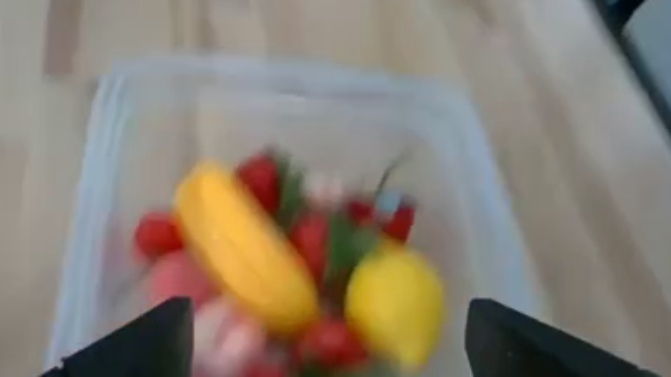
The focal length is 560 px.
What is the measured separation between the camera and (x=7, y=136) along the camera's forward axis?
0.898ft

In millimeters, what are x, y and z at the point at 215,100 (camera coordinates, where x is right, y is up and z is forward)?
(-70, 51, 322)

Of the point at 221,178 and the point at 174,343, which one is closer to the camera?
the point at 174,343

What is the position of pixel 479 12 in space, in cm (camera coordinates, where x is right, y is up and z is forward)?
(10.5, 13.0, 43.5)

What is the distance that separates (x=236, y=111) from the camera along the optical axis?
12.66 inches

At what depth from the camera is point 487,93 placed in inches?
15.19

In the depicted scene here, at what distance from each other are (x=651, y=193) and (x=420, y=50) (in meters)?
0.173

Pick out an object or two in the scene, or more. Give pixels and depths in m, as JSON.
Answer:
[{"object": "yellow lemon", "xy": [396, 303], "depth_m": 0.234}]

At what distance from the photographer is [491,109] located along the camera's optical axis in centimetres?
37.8

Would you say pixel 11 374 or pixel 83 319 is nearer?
pixel 83 319

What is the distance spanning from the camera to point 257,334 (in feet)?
0.716

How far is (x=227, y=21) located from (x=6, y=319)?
0.739 feet

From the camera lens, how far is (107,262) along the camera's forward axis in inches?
9.88

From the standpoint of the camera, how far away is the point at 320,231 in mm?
247

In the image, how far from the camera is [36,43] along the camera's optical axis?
12.28 inches

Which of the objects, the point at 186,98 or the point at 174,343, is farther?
the point at 186,98

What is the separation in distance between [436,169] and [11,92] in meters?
0.242

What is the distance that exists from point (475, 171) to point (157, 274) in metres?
0.146
